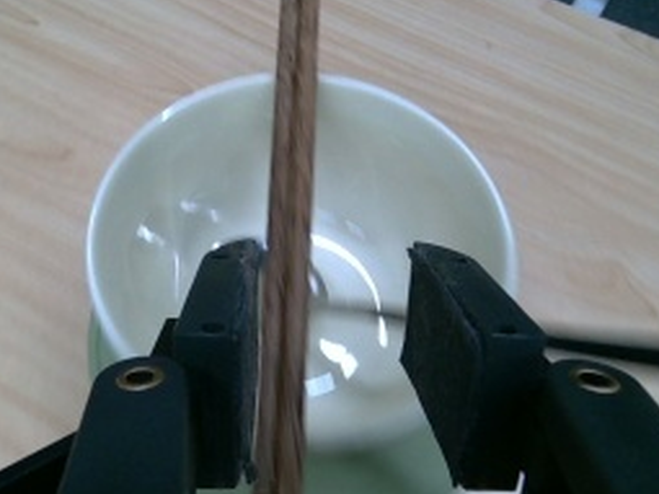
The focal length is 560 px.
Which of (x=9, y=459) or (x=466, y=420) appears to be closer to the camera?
(x=466, y=420)

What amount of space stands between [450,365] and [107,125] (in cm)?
22.8

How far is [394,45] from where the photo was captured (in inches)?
12.20

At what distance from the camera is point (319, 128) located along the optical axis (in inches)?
7.95

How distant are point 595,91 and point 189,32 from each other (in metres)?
0.215

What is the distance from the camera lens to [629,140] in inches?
11.38

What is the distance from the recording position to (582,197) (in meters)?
0.268

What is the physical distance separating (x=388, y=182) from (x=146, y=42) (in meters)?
0.170

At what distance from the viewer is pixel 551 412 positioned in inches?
2.76

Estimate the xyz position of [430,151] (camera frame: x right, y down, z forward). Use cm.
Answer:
(3.3, -3.1, 18.9)

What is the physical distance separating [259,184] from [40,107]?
0.130 meters

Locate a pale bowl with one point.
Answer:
[169, 182]

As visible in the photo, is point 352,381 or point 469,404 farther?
point 352,381

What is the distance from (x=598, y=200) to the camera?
0.268m

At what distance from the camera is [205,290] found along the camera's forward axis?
87 mm

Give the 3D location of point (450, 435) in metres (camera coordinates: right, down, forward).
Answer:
(0.018, 0.029, 0.085)

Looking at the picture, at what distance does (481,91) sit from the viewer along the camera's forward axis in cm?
29.7

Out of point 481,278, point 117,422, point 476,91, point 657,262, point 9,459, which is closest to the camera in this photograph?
point 117,422
